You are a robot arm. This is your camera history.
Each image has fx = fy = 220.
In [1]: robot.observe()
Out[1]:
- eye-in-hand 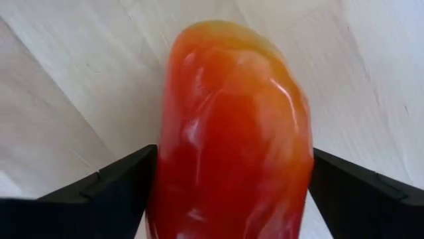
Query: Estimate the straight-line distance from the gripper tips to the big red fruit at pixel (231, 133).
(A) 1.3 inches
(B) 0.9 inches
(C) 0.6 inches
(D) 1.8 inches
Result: (D)
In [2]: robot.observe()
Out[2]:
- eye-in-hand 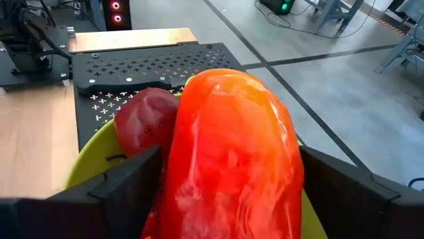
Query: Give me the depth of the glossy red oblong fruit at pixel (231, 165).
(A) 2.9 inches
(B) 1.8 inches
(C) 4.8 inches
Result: (A)
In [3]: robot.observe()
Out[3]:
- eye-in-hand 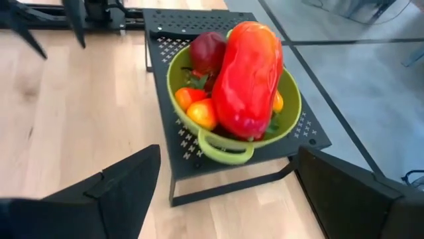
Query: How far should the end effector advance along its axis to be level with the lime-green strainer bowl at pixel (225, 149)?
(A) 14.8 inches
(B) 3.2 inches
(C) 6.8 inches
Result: (B)
